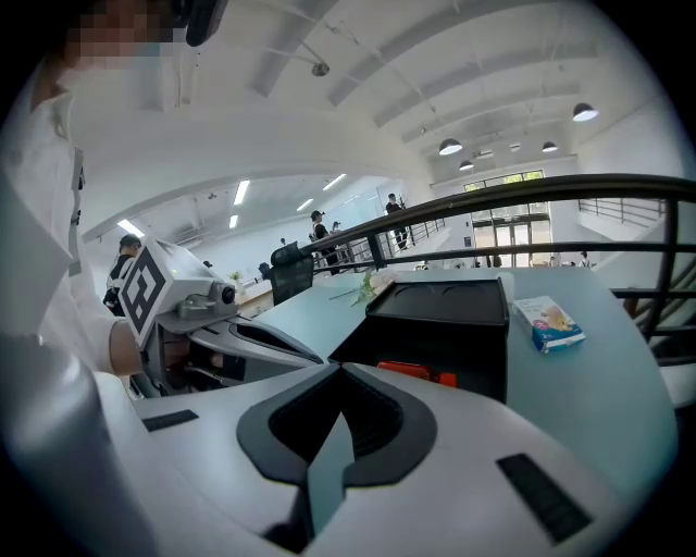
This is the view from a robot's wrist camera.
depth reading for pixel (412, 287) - 14.2 inches
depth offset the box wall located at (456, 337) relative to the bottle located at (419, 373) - 1.3 inches
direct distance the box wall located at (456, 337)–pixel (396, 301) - 5.4 inches
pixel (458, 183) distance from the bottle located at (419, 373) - 276.3 inches
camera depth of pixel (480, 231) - 177.5 inches
